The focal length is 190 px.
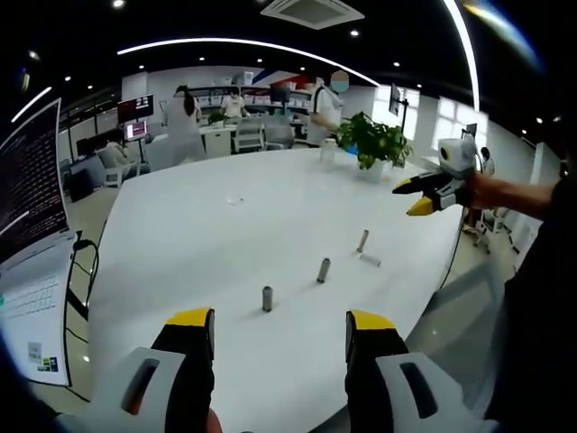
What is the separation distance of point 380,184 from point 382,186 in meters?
0.021

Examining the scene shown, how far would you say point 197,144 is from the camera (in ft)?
4.067

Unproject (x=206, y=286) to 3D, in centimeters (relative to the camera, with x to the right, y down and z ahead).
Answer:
(-14.6, 11.6, 32.6)

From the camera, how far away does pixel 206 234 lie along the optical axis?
455 millimetres

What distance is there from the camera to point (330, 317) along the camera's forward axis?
0.949ft

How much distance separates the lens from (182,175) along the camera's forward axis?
0.818 meters

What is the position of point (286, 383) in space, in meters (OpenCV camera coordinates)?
(0.004, 0.216, 0.194)

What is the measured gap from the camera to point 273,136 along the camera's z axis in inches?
89.63

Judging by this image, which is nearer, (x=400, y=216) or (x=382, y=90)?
(x=400, y=216)

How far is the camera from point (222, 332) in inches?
10.00

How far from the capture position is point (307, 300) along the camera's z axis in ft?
1.043

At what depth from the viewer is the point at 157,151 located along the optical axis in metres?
0.969

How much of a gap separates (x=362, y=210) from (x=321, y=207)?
148 mm

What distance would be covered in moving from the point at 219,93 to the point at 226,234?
5724 mm

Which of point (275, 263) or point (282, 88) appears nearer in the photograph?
point (275, 263)

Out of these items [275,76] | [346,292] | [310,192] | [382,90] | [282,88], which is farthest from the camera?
[275,76]

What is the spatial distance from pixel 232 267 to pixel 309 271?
15.8 centimetres

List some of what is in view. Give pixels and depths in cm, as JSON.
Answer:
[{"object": "potted plant", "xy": [374, 145], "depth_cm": 75.1}]
